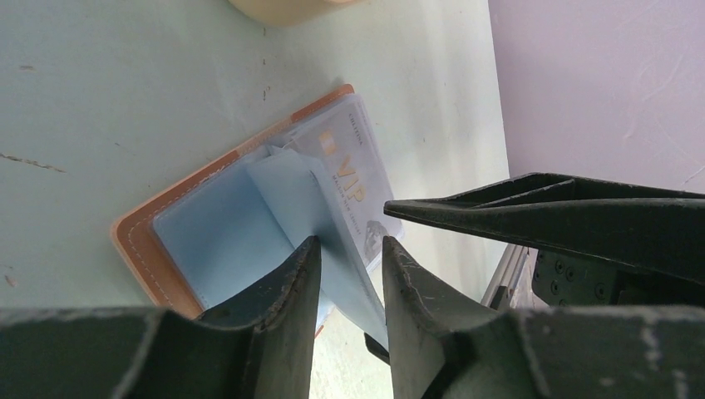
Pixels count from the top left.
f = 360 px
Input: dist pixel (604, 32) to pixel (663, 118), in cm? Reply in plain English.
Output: The real-world distance between pixel (604, 32) and pixel (663, 118) is approximately 15.0 centimeters.
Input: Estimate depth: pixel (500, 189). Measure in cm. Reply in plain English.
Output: In camera coordinates, pixel (500, 189) has a depth of 16.7 centimeters.
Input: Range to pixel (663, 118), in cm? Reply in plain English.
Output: From the lens, pixel (663, 118) is about 51.2 centimeters away.
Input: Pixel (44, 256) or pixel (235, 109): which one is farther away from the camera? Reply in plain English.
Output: Out of pixel (44, 256) and pixel (235, 109), the one further from the camera is pixel (235, 109).
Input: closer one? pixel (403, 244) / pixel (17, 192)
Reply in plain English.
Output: In the depth comparison of pixel (403, 244) and pixel (17, 192), the closer one is pixel (17, 192).
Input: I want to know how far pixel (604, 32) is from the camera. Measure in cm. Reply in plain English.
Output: From the lens, pixel (604, 32) is about 51.0 centimeters away.
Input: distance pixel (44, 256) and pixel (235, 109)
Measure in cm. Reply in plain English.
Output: The vector from pixel (44, 256) to pixel (235, 109) has a length of 8.7 centimeters.
